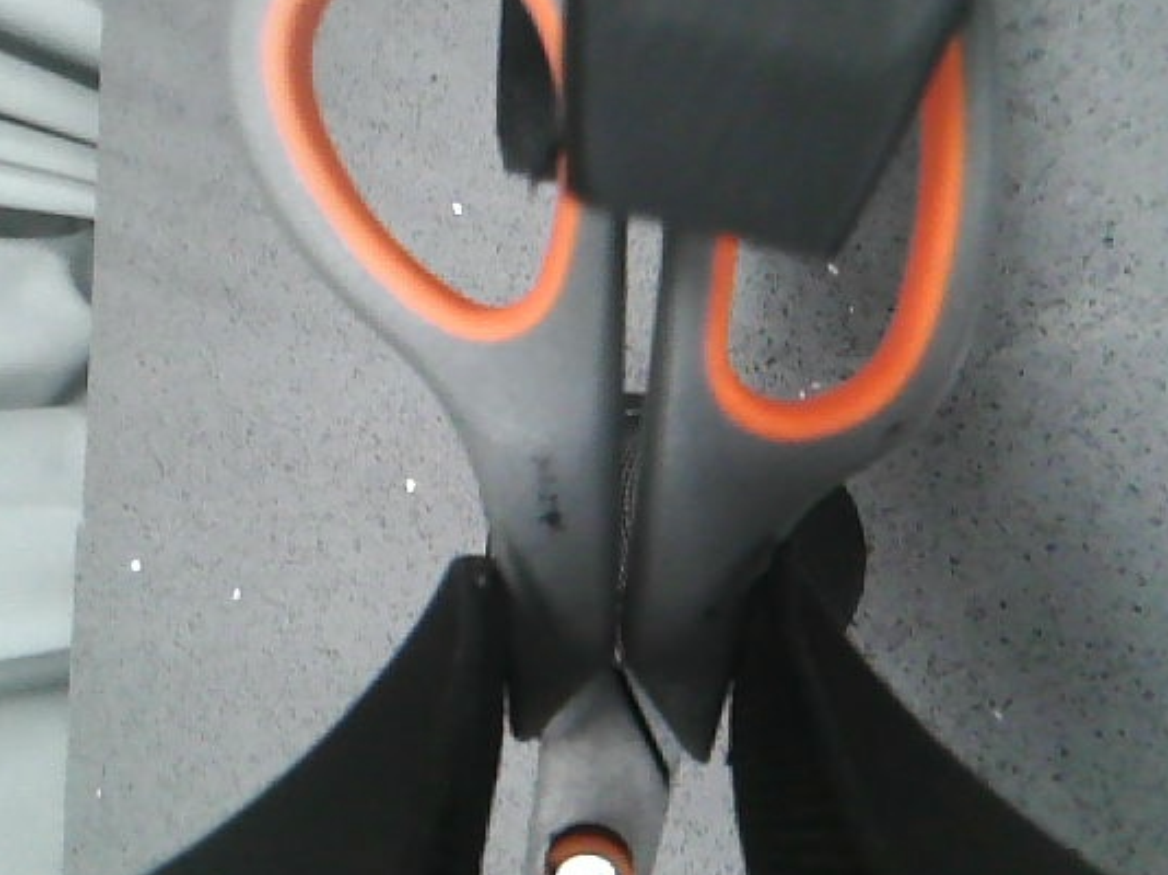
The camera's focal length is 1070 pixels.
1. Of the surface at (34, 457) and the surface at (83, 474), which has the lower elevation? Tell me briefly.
The one that's lower is the surface at (83, 474).
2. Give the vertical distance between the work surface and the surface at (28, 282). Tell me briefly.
The surface at (28, 282) is 1.7 cm above the work surface.
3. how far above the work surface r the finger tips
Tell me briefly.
To bring its tips level with the work surface, the hand must descend 25.4 cm.
